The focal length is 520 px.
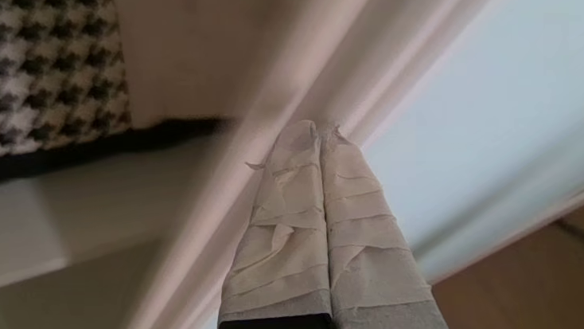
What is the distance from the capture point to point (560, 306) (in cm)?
141.5

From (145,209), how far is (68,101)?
11.7 cm

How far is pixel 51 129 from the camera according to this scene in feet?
1.175

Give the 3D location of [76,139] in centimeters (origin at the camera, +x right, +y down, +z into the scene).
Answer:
(-16.2, -1.9, 38.0)

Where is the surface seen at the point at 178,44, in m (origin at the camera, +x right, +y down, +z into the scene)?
(-0.092, -0.097, 0.412)

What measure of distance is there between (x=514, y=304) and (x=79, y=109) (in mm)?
1328

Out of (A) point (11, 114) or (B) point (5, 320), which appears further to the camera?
(B) point (5, 320)

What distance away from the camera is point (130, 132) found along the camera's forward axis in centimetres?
43.1

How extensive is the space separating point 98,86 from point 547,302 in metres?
1.392

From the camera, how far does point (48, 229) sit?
39.1 cm

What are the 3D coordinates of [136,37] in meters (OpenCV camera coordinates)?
(-0.122, -0.099, 0.397)

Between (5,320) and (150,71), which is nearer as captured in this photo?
(150,71)

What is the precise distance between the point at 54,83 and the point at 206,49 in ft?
0.404

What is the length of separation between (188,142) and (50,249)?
0.534 ft

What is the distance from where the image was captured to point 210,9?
0.431 meters

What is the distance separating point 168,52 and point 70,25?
0.076m

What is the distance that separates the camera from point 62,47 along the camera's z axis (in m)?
0.361

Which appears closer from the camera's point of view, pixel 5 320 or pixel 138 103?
pixel 138 103

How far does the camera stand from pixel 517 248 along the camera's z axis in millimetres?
1469

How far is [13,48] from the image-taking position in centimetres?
34.0

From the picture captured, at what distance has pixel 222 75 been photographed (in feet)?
1.398
